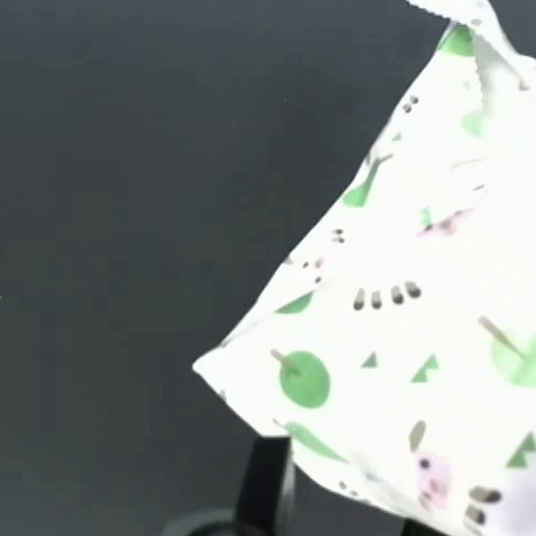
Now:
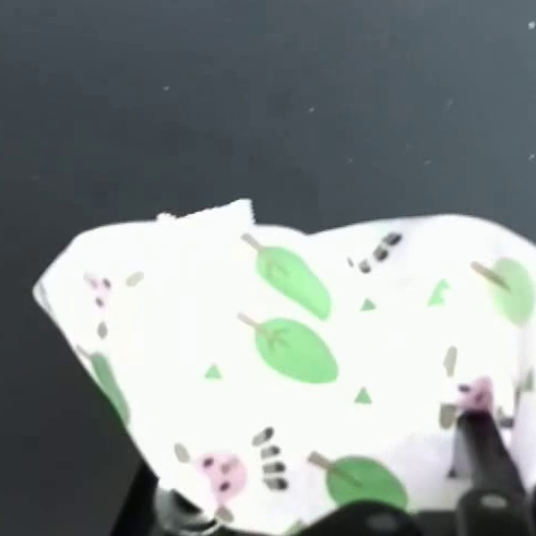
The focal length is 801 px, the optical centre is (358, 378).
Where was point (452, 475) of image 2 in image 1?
moved
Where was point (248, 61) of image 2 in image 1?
out of view
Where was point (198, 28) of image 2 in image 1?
out of view
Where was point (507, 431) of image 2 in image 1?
moved
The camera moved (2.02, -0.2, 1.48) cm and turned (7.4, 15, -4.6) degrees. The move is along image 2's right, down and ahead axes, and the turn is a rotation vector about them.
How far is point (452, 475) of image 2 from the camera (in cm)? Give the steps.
In image 1: it moved, so can't triangulate
Depth by eye ≈ 16.2 cm
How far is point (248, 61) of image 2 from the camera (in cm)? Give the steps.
In image 1: out of view, so can't triangulate
Depth by eye ≈ 35.8 cm
